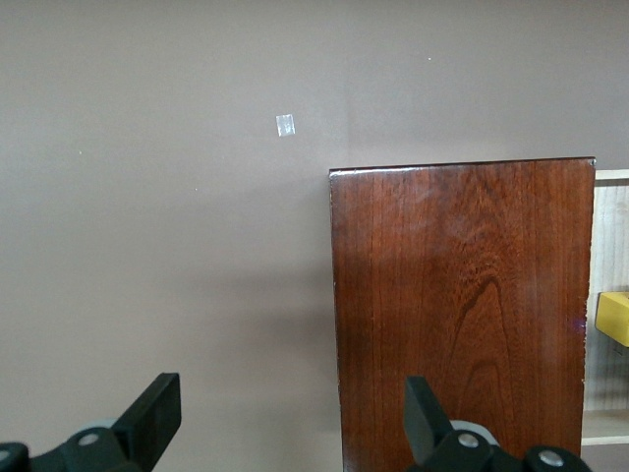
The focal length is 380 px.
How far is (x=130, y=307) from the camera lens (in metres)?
0.605

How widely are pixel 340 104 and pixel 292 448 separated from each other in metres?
0.559

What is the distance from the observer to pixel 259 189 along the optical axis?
575mm

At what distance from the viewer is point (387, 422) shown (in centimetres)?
40.0

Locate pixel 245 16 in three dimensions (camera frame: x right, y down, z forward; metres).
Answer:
(-0.103, -0.320, 0.540)

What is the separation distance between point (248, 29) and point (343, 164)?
0.236m

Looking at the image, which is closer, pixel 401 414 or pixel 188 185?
pixel 401 414

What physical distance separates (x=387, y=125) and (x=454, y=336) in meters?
0.320

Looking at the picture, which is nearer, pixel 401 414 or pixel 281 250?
pixel 401 414

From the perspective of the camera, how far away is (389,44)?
0.543 meters

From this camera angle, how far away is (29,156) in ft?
1.878

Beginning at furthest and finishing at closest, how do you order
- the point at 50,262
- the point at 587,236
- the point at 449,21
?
the point at 50,262 → the point at 449,21 → the point at 587,236

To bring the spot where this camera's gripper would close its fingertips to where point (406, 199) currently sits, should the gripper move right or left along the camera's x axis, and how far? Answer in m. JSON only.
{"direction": "right", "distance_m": 0.096}

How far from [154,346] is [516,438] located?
1.713 ft

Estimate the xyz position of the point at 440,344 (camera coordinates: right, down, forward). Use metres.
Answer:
(0.126, 0.107, 0.388)

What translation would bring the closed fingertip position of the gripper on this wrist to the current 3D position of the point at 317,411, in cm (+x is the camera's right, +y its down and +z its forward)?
(1.1, 22.0, 46.2)

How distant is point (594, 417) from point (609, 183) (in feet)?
0.978

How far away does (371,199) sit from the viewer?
366mm

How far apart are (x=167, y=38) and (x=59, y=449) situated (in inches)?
22.85

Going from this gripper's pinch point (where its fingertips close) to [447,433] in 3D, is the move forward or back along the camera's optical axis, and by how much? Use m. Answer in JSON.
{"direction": "back", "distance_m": 0.052}

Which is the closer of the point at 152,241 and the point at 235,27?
the point at 235,27

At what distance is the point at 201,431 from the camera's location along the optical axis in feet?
2.076

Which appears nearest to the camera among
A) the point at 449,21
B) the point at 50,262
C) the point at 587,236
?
the point at 587,236

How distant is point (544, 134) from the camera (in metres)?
0.559

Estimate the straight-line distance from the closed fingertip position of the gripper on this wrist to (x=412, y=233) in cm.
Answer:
24.1

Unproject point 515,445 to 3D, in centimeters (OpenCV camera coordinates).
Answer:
(21.2, 22.1, 40.5)

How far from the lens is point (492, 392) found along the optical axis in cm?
39.5
